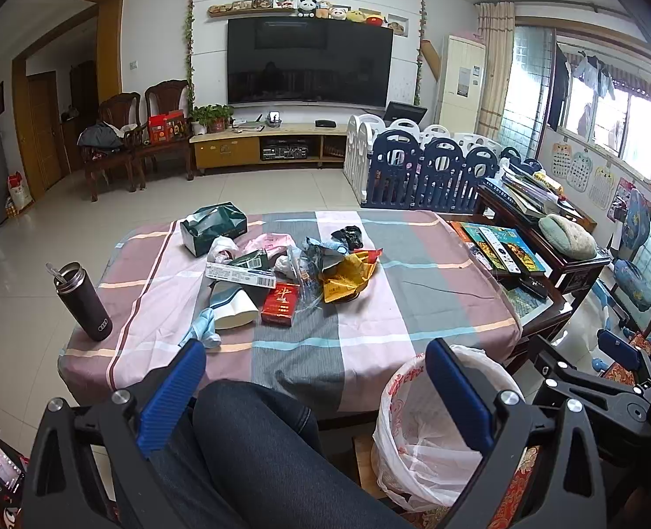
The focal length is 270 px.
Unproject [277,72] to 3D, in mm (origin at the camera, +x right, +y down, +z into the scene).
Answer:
(-456, -1900, 2151)

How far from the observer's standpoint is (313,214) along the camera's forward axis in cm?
80.6

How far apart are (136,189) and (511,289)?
294.2 centimetres

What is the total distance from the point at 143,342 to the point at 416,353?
0.492m

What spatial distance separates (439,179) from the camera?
71.85 inches

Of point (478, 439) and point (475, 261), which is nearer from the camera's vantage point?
point (478, 439)

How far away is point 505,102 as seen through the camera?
2.158 metres

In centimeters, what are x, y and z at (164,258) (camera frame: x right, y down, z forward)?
(-40.5, -1.5, 59.5)

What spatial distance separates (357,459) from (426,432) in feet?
0.556

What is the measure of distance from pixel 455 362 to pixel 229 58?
2.942 m

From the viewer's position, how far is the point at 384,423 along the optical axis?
1.073ft

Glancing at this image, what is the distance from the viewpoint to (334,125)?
246.2 centimetres

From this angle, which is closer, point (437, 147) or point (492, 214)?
point (492, 214)

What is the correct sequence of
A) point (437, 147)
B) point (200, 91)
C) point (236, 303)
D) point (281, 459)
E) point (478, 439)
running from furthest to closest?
point (200, 91) > point (437, 147) > point (236, 303) > point (281, 459) > point (478, 439)

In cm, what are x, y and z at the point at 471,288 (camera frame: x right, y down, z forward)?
(35.6, 5.7, 58.4)

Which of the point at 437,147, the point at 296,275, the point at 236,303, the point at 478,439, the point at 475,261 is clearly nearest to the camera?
the point at 478,439

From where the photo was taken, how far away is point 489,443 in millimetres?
56

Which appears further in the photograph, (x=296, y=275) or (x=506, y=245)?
(x=506, y=245)

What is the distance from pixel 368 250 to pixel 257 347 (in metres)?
0.372

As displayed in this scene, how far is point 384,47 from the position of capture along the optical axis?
209.9cm

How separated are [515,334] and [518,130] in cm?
291.2

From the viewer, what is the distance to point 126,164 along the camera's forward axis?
1.941 meters

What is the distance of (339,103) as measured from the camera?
97.35 inches
